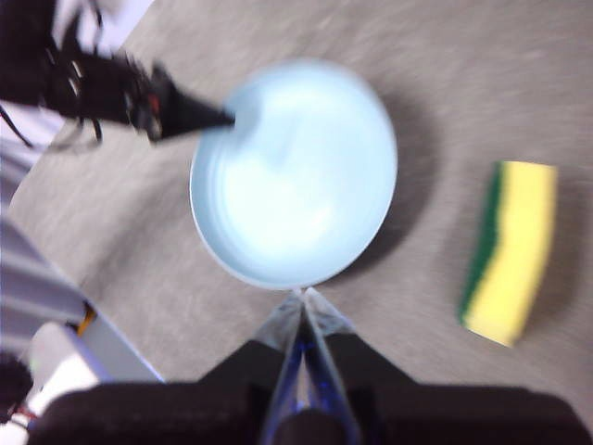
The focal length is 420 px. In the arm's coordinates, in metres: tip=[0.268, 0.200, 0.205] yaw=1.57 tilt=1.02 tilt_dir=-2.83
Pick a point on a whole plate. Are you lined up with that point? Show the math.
Whole plate: pixel (291, 185)
Spot straight below the gripper: (427, 403)
Offset right in the picture: about -0.093 m
Offset up in the picture: about 0.194 m
Picture right, in the arm's axes = (cos(yaw), sin(yaw)) = (cos(1.57), sin(1.57)) = (0.001, 1.000)
Picture up, in the arm's axes = (-sin(yaw), cos(yaw)) = (-1.000, 0.001)
Move = offset right * picture right + offset up * picture up = -0.093 * (0.001, 1.000) + 0.194 * (-1.000, 0.001) = (-0.194, -0.093) m
Target = tip + move = (0.268, 0.200) + (-0.194, -0.093) = (0.074, 0.107) m
Length of the move = sqrt((-0.194)^2 + (-0.093)^2) = 0.215 m
Lined up (within 0.02 m)? 0.215 >= 0.02, so no
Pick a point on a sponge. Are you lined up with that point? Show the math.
Sponge: pixel (507, 268)
Spot straight below the gripper: (427, 403)
Offset right in the picture: about 0.067 m
Offset up in the picture: about 0.056 m
Picture right, in the arm's axes = (cos(yaw), sin(yaw)) = (cos(1.57), sin(1.57)) = (0.001, 1.000)
Picture up, in the arm's axes = (-sin(yaw), cos(yaw)) = (-1.000, 0.001)
Move = offset right * picture right + offset up * picture up = 0.067 * (0.001, 1.000) + 0.056 * (-1.000, 0.001) = (-0.056, 0.067) m
Target = tip + move = (0.268, 0.200) + (-0.056, 0.067) = (0.212, 0.267) m
Length of the move = sqrt((-0.056)^2 + 0.067^2) = 0.087 m
Lined up (within 0.02 m)? 0.087 >= 0.02, so no
